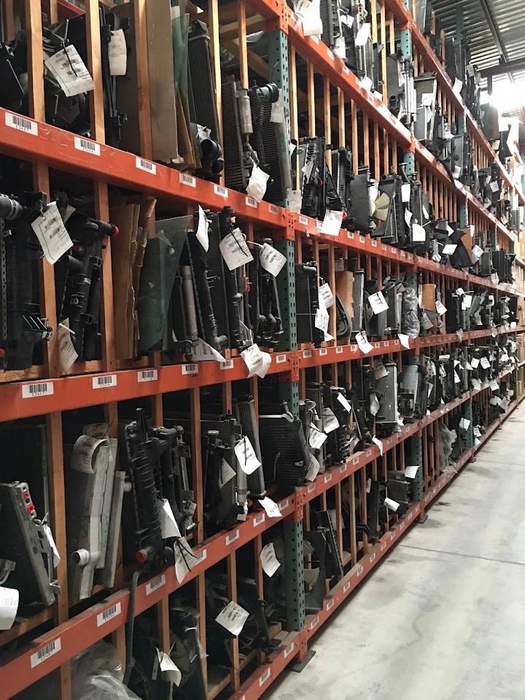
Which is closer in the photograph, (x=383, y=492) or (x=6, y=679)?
(x=6, y=679)

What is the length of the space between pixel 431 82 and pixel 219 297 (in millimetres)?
3417

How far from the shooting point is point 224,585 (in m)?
2.25

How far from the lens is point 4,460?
1.49 metres

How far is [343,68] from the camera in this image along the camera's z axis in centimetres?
300

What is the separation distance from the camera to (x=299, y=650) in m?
2.47

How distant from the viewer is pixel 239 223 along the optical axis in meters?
2.31

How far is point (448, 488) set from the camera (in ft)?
17.0

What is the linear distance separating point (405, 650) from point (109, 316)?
2.08m

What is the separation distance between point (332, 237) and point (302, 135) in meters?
1.25

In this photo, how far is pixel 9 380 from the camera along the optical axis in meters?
1.29

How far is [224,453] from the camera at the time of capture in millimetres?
2004

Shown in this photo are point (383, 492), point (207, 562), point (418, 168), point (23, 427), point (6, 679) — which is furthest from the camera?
point (418, 168)

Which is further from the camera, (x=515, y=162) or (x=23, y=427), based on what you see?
(x=515, y=162)

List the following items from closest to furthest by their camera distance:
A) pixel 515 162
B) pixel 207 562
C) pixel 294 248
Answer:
pixel 207 562
pixel 294 248
pixel 515 162

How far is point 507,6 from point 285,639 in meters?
6.44

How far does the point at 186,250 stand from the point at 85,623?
41.9 inches

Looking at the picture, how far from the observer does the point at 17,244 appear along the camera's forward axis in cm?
131

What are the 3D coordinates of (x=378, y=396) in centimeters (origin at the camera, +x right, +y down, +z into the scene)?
(74, 29, 358)

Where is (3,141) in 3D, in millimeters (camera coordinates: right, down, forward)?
(-567, -455, 1236)

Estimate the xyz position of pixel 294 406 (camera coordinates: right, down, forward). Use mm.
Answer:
(145, 252, 2523)

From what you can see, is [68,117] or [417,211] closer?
[68,117]

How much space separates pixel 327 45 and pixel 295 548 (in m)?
2.47
